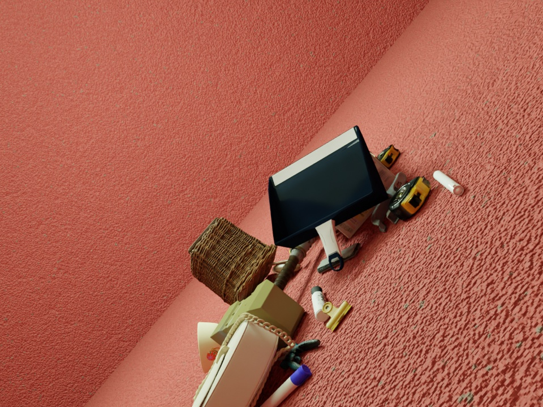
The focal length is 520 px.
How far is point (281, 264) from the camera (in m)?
1.252
